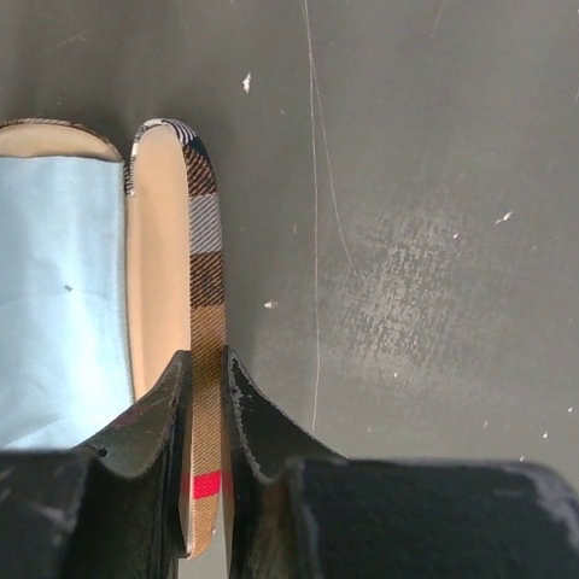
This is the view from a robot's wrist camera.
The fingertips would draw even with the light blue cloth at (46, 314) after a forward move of 3.0 centimetres.
